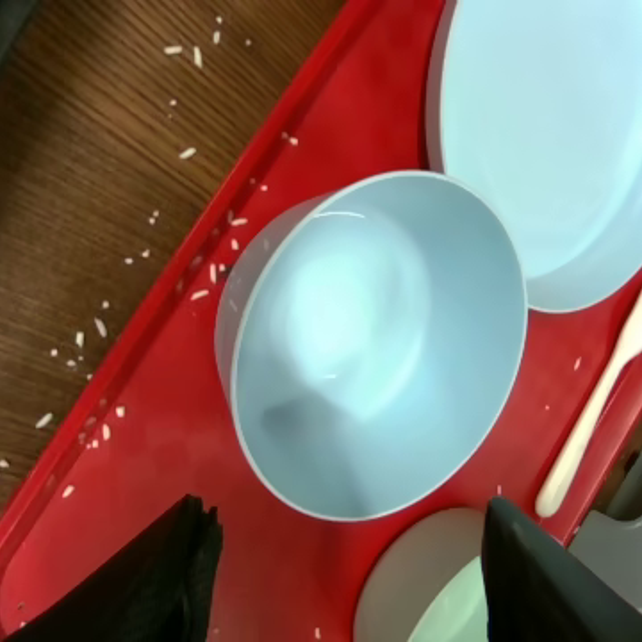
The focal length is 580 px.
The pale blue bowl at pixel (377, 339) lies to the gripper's right.
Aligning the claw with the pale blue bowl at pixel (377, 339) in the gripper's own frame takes 11 mm right and 41 mm down.
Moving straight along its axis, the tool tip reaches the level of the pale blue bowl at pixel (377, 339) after 144 mm.
